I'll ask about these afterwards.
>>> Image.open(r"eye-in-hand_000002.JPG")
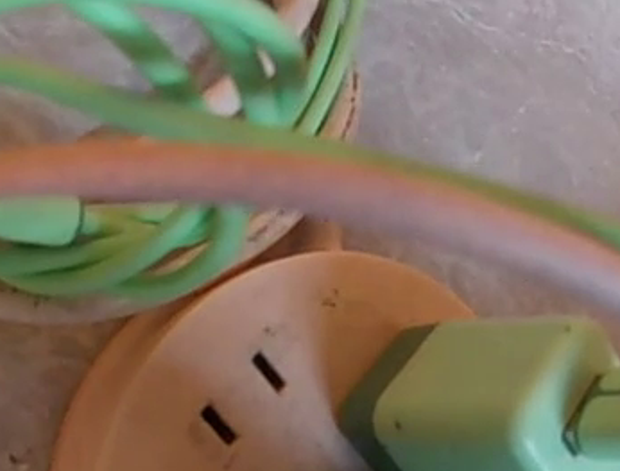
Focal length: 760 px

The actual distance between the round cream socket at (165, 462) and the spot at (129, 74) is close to 0.08 m.
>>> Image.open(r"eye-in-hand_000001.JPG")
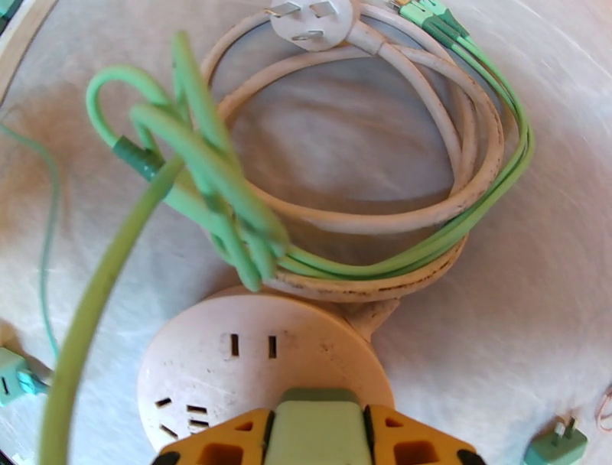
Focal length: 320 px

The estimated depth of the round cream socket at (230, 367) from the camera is 0.10 m.
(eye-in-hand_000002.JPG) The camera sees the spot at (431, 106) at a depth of 0.19 m.
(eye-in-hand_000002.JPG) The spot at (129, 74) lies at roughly 0.15 m from the camera.
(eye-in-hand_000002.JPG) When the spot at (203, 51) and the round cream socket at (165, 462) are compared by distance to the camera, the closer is the round cream socket at (165, 462).
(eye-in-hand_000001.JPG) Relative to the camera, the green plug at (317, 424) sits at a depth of 0.08 m.
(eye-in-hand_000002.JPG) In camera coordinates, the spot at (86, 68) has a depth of 0.14 m.
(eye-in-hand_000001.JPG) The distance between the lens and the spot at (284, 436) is 0.07 m.
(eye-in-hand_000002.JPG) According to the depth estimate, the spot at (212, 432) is 0.11 m from the camera.
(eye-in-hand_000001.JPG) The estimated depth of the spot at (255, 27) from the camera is 0.12 m.
